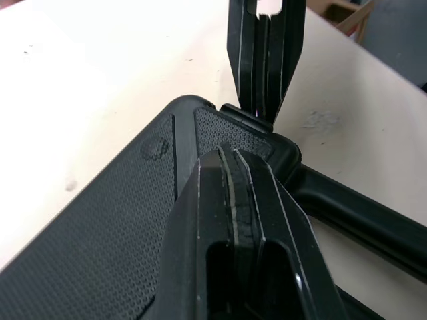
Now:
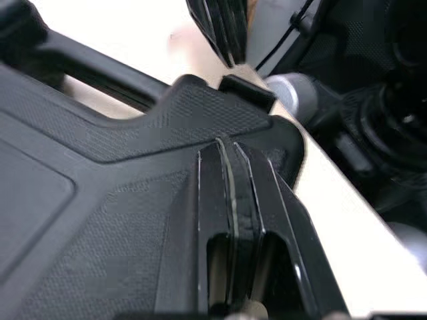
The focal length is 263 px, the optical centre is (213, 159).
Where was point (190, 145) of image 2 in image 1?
moved
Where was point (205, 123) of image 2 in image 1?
moved
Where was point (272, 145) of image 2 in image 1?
moved
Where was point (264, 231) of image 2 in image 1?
on the gripper
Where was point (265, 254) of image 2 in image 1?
on the gripper
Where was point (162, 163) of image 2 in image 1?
moved
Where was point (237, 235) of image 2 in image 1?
on the gripper
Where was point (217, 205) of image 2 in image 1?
on the gripper
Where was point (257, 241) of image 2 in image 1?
on the gripper
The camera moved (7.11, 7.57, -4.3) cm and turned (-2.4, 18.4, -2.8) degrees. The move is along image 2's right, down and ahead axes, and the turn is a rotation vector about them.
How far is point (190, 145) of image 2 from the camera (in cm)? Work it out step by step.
Same point in image 1: it moved, so can't triangulate
Depth: about 11.0 cm
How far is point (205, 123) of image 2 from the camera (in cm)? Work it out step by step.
Same point in image 1: it moved, so can't triangulate
Depth: about 11.7 cm
